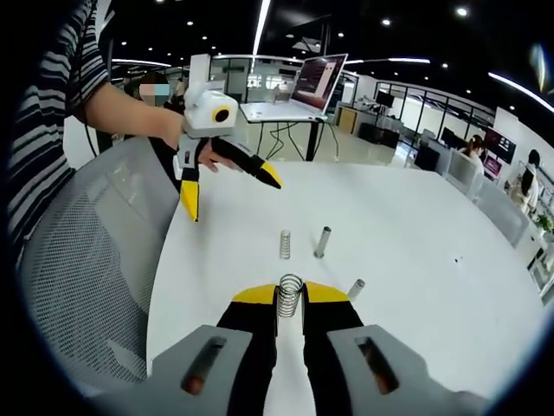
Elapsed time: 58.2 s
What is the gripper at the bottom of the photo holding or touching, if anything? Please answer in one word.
Spring
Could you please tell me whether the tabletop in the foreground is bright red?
No, the tabletop in the foreground is white.
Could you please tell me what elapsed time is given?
The elapsed time given is 58.2 s.
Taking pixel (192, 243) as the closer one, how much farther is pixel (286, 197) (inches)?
Roughly 5.5 inches.
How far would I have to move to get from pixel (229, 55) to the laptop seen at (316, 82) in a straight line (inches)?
That's roughly 219.9 inches.
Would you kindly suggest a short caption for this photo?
Gripper handling small parts in an office
